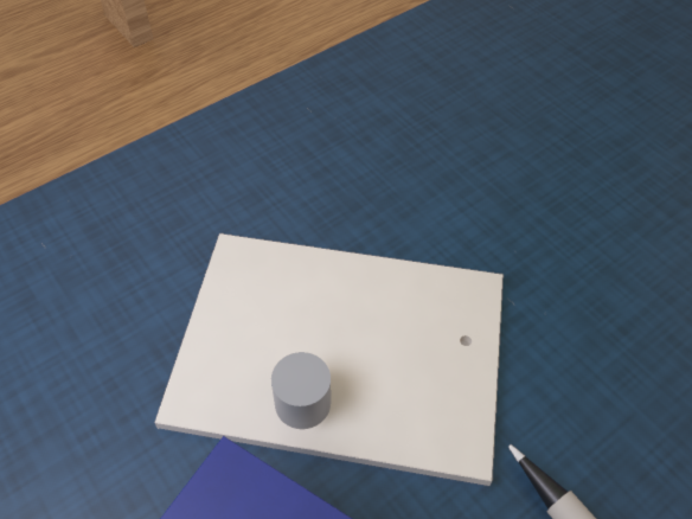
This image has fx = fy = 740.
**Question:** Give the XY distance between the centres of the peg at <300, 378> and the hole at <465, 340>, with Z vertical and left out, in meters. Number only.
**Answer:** 0.113

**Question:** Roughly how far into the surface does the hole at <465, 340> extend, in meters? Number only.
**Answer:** 0.007

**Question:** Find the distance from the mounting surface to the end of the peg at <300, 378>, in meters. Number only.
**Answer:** 0.033

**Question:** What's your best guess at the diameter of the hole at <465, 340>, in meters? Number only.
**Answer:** 0.008

